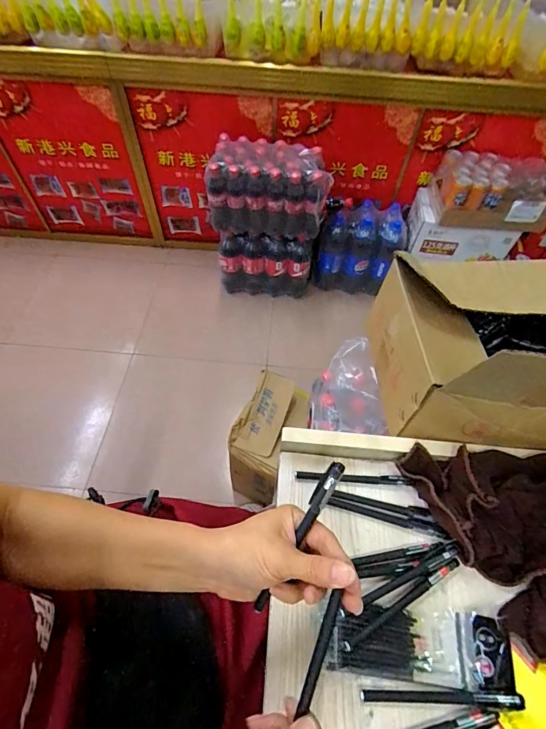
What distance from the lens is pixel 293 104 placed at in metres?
1.10

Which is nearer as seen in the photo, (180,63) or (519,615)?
(519,615)

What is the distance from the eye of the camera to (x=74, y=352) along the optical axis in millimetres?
1312

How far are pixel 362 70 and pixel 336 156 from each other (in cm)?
23.6

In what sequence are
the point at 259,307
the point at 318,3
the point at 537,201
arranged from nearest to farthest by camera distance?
the point at 318,3
the point at 537,201
the point at 259,307

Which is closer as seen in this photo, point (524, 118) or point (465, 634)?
point (465, 634)

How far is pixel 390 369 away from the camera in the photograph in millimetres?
481

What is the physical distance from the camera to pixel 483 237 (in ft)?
3.96

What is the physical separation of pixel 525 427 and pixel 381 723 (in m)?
0.31

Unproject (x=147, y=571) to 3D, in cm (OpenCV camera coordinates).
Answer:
(-10.3, 17.0, 30.4)

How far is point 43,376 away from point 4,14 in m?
0.97

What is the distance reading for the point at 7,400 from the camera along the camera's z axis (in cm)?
124.0

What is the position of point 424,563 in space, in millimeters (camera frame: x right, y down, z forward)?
(156, 204, 381)

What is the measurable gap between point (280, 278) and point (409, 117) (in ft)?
2.08

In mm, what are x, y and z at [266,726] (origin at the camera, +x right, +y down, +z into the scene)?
(-4, 257, 263)

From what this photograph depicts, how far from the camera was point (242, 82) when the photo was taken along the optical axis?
41.00 inches

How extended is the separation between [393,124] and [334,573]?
1282 millimetres

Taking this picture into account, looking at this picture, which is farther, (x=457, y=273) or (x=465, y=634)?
(x=457, y=273)

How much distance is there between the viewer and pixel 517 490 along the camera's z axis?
15.14 inches

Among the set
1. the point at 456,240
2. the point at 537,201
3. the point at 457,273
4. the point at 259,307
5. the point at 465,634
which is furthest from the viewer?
the point at 259,307

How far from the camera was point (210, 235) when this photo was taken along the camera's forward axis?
1516mm

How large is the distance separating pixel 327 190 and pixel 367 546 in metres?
0.98

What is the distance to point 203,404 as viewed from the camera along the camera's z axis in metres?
1.34
